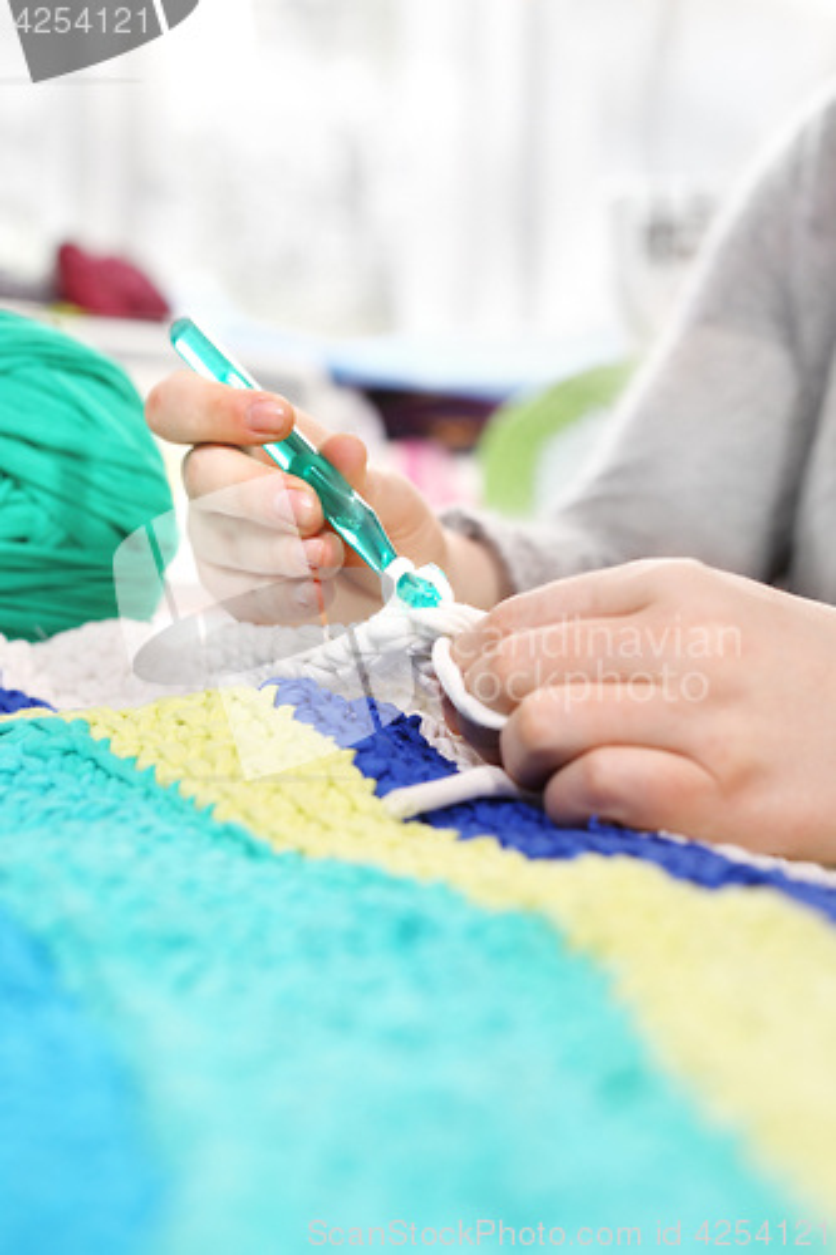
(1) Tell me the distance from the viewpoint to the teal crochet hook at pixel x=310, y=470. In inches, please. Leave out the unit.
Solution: 16.5
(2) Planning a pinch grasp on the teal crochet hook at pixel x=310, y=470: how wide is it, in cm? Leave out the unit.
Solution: 1.0
